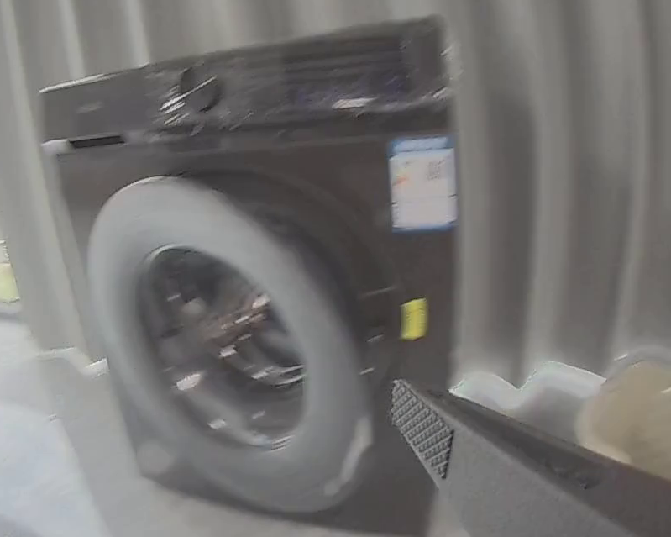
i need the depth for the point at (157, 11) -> About 0.820 m.
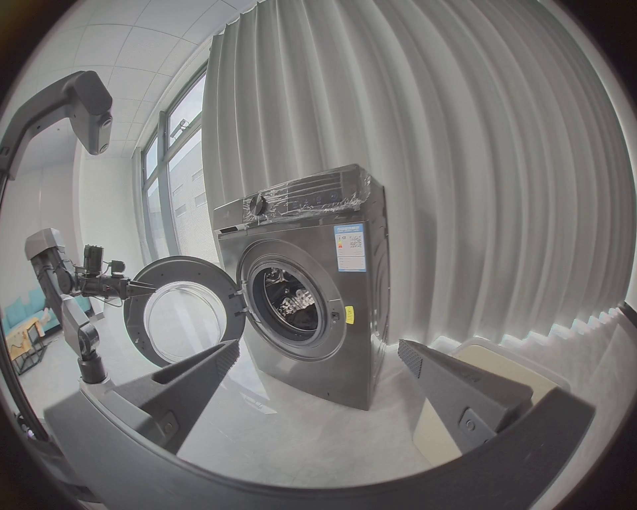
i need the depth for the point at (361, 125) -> About 0.691 m.
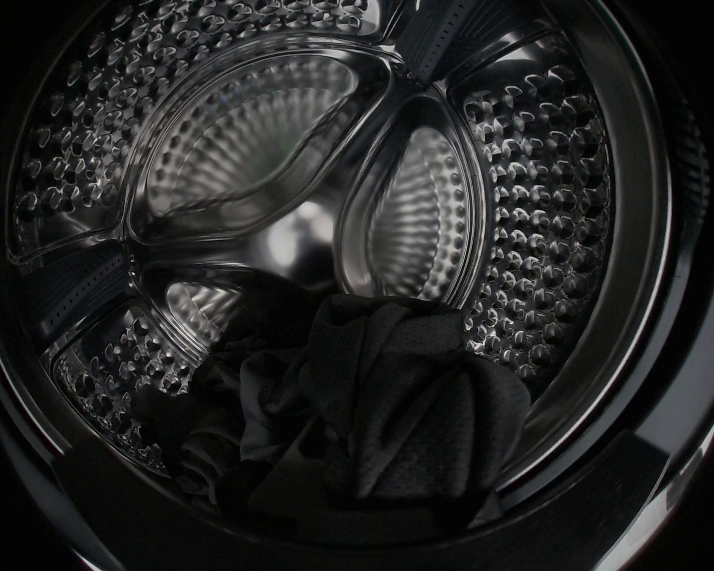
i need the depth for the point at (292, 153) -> About 0.160 m.
